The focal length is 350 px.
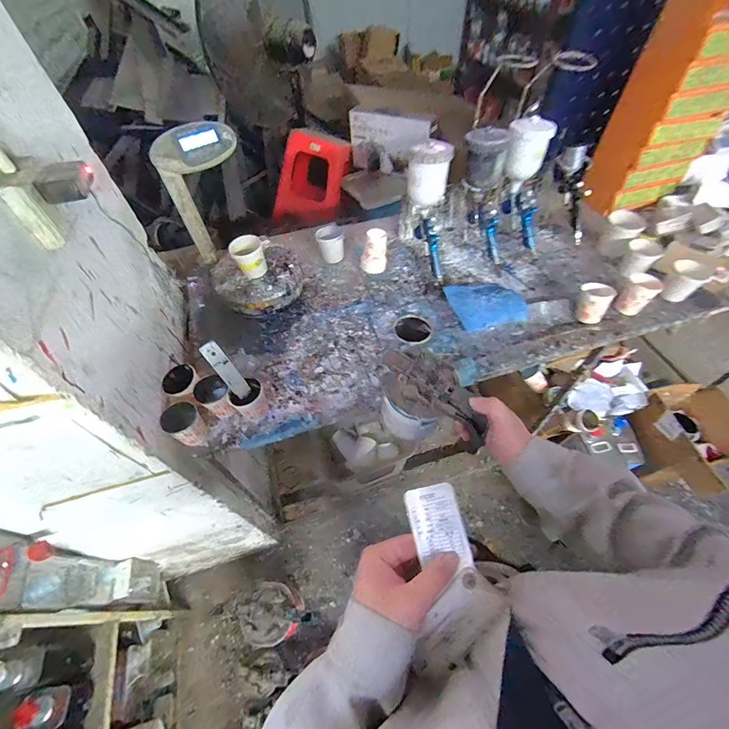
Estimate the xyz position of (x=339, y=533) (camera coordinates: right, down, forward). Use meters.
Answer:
(-0.093, 0.629, 1.302)

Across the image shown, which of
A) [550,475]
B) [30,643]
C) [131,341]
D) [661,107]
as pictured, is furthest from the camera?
[661,107]

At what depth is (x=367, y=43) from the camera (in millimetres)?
2102

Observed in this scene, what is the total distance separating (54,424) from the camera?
46.5cm

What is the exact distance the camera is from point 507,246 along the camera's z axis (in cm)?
99.8

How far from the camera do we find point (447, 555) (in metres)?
0.330

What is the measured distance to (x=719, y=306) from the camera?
795 millimetres

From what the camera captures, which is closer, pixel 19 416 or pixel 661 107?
pixel 19 416

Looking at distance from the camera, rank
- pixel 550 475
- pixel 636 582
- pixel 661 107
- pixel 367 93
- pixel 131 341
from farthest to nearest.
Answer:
pixel 367 93 → pixel 661 107 → pixel 131 341 → pixel 550 475 → pixel 636 582

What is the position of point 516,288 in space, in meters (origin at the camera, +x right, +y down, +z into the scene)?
(0.394, -0.198, 0.905)

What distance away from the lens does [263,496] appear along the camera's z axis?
1163 mm

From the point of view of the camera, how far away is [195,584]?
1236 mm

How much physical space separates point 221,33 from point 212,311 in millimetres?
1541

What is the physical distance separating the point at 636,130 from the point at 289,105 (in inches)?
57.64

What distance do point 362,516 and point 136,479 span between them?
886 mm

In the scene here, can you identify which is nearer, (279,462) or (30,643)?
(30,643)

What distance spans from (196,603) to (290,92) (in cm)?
211.4

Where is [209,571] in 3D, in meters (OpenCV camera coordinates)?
(-0.559, 0.749, 1.261)

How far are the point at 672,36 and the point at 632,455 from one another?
3.473 feet

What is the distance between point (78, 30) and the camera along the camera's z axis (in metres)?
1.617

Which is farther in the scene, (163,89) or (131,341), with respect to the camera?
(163,89)

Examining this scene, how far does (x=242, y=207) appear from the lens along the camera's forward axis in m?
1.597

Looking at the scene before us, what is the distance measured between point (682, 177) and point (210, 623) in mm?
1914
